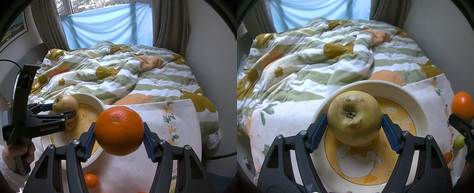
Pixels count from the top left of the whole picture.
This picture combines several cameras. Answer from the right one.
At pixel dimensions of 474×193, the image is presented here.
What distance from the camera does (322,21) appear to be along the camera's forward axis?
0.67m

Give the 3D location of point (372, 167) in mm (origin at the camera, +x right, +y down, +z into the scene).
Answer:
(29, 123, 107)

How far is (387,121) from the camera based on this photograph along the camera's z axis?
0.314ft

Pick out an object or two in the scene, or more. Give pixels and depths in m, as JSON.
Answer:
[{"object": "pear", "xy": [355, 117], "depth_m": 0.088}, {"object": "plate", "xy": [411, 97], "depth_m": 0.138}]

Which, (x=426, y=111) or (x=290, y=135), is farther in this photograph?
(x=426, y=111)

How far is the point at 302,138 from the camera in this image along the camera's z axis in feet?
0.20

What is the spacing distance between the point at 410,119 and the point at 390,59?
1.492ft

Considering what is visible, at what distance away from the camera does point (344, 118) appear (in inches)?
3.50

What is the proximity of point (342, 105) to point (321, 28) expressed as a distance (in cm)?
82.6

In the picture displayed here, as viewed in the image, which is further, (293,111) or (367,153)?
(293,111)

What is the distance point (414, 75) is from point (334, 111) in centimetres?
43.5

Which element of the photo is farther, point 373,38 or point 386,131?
point 373,38

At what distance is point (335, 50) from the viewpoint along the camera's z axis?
0.45 m

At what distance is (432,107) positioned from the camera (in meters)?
0.17

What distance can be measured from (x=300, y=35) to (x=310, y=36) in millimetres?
88

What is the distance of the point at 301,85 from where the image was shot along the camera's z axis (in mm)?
381

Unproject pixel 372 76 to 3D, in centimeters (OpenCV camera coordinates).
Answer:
(7.7, -6.7, 40.3)

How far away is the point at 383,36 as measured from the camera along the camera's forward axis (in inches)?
22.87
